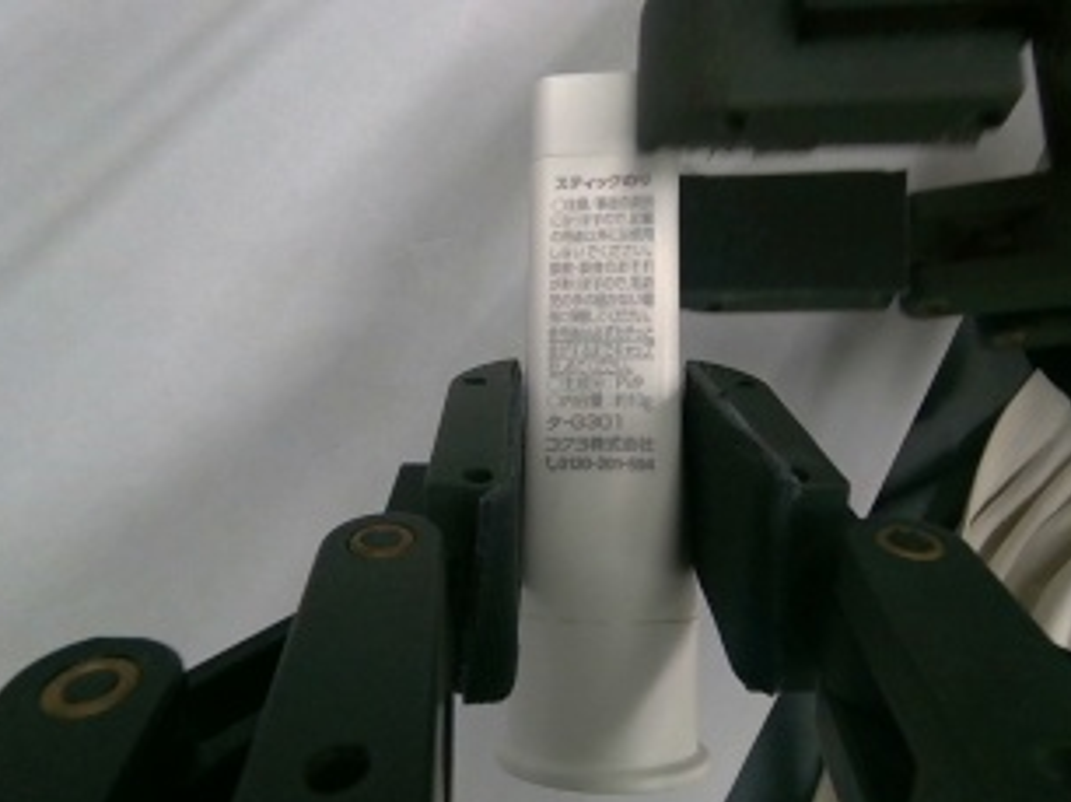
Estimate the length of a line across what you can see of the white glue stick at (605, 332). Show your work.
True span: about 8.2 cm
Endpoints: (605, 75), (605, 789)
Span in pixels = 789 - 75 = 714 px
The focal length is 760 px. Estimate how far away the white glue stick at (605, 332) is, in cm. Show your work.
Depth = focal length * true span / span in pixels = 760 * 8.2 / 714 = 8.7 cm
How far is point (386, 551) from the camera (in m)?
0.071
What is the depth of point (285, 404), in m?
0.129
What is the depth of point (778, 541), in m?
0.076
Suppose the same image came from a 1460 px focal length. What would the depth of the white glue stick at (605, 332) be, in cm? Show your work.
Depth = focal length * true span / span in pixels = 1460 * 8.2 / 714 = 16.8 cm
